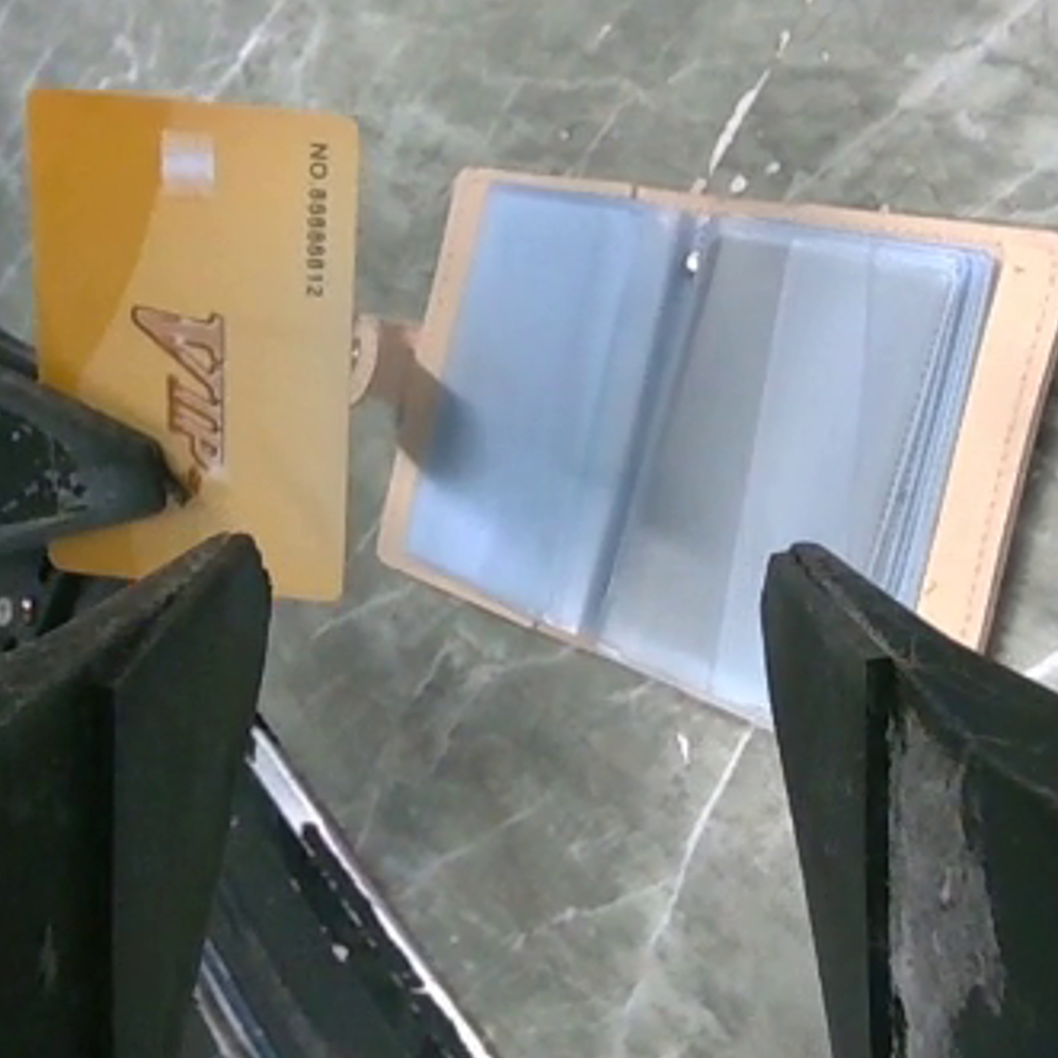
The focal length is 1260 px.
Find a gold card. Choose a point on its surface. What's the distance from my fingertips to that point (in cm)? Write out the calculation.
Where the fingertips would meet: at (534, 555), depth ~ 14.9 cm
Gold card: at (193, 222), depth ~ 19.8 cm
Ahead = object depth - fingertip depth = 19.8 - 14.9 = 4.9 cm
Right of the fingertips ~ -5.5 cm
Down from the fingertips ~ -4.7 cm
Distance = sqrt(ahead**2 + right**2 + down**2) = sqrt(4.9**2 + (-5.5)**2 + (-4.7)**2) = 8.7 cm
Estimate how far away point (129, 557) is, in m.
0.220
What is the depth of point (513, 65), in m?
0.322
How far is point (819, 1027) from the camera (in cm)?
23.9
